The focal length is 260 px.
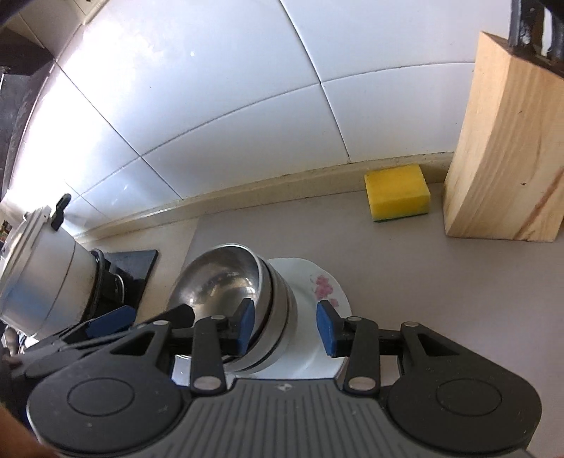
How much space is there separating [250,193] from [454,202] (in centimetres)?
28.4

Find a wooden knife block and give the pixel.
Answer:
(504, 159)

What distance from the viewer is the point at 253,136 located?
0.311 metres

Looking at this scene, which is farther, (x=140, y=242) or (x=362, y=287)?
(x=140, y=242)

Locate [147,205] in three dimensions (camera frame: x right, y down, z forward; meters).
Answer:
(-0.289, -0.080, 0.499)

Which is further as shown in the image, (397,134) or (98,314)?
(98,314)

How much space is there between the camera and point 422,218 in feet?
0.928

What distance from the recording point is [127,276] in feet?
1.628

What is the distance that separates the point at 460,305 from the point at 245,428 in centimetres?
25.1

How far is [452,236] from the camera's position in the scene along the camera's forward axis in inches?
9.82

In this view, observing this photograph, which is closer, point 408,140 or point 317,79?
point 317,79

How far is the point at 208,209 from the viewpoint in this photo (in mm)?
448

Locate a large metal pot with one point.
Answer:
(46,268)

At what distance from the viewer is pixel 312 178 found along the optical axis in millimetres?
345

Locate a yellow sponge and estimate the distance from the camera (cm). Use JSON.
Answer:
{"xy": [397, 192], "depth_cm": 27.8}

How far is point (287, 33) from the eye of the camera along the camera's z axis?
189mm

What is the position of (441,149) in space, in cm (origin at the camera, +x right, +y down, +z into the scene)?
(19.2, -11.4, 26.3)

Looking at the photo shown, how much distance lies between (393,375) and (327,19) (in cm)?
31.9

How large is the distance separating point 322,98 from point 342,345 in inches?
9.83

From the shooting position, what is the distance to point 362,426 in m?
0.041
